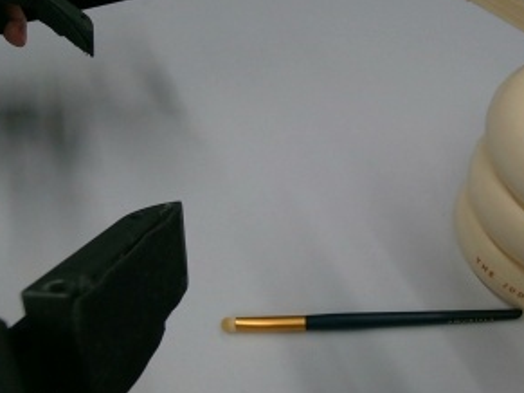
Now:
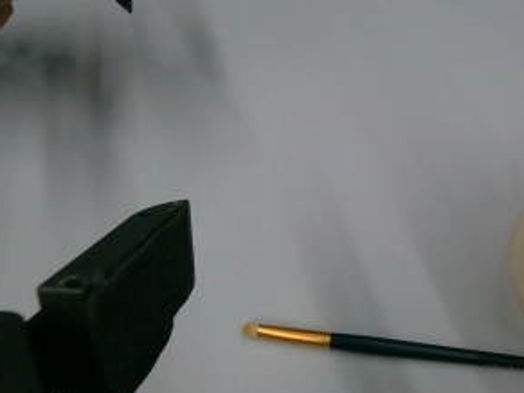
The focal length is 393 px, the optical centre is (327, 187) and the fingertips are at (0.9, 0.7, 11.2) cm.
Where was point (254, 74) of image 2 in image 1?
[210, 106]
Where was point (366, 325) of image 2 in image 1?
[336, 305]
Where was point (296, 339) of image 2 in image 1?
[273, 326]
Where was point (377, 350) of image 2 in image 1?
[351, 325]
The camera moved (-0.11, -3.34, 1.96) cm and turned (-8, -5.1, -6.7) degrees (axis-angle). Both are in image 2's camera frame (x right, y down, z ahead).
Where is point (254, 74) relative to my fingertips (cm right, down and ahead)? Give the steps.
In image 1: (210, 106)
Lens distortion: small
With the camera's turn undone = (210, 106) rotated by (8, 5.1, 6.7) degrees = (257, 38)
Shift in y = 38 - 74 = -36 px
Pixels from centre = 38 - 187 = -149 px
Depth = (focal length · move down - pixels from centre · move ahead) / shift = (393 · (-3.34) - (-149) · 1.96) / (-36) = (-1312.62 - (-292.04)) / (-36) = -1020.58 / (-36) = 28.3 cm
Right of the camera = (x - centre x) · depth / focal length = (254 - 327) · 28.3 / 393 = -5.3 cm
Down from the camera = (y - centre y) · depth / focal length = (74 - 187) · 28.3 / 393 = -8.1 cm
From the fingertips = (right, down, depth) - fingertips = (-5.3, -8.1, 28.3) - (0.9, 0.7, 11.2) = (-6.2, -8.8, 17.1) cm
Between the fingers? no
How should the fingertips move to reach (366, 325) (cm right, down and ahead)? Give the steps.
In image 1: (336, 305)
Lens distortion: small
With the camera's turn undone = (336, 305) rotated by (8, 5.1, 6.7) degrees = (360, 250)
Shift in y = 250 - 325 = -75 px
Pixels from centre = 250 - 187 = 63 px
Depth = (focal length · move down - pixels from centre · move ahead) / shift = (393 · (-3.34) - 63 · 1.96) / (-75) = (-1312.62 - 123.48) / (-75) = -1436.1 / (-75) = 19.1 cm
Right of the camera = (x - centre x) · depth / focal length = (366 - 327) · 19.1 / 393 = 1.9 cm
Down from the camera = (y - centre y) · depth / focal length = (325 - 187) · 19.1 / 393 = 6.7 cm
From the fingertips = (right, down, depth) - fingertips = (1.9, 6.7, 19.1) - (0.9, 0.7, 11.2) = (1.0, 6.0, 7.9) cm
Between the fingers? no
